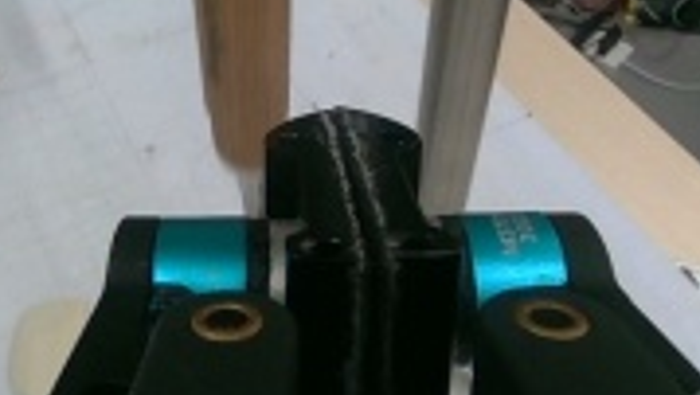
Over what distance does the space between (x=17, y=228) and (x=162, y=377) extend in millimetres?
505

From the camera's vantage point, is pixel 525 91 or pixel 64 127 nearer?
pixel 64 127

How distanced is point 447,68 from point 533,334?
6.01 inches

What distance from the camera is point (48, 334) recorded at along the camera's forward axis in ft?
1.578

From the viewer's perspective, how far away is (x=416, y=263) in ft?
0.270

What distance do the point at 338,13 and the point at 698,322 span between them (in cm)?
33.5

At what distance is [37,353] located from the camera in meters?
0.472

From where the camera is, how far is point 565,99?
631 mm

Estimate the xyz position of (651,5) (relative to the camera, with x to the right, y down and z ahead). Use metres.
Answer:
(0.554, -0.360, 1.643)

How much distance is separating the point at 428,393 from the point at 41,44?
2.029 ft

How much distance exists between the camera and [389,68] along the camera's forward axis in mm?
629

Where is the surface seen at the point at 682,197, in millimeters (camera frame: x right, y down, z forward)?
(214, -1, 585)

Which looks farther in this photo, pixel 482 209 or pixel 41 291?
pixel 482 209

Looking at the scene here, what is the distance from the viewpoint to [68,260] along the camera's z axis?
0.514 meters

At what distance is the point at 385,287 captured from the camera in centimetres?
8.3

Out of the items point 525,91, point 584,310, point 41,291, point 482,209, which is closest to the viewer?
point 584,310

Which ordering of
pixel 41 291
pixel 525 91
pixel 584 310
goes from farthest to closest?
pixel 525 91, pixel 41 291, pixel 584 310

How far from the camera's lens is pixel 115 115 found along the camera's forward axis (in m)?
0.590

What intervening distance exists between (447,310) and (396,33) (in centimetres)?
58.7

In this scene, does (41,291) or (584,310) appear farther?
(41,291)

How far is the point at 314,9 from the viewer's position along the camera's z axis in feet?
2.197

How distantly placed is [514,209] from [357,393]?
47.7cm

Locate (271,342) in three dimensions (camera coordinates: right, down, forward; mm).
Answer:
(-6, 11, 68)
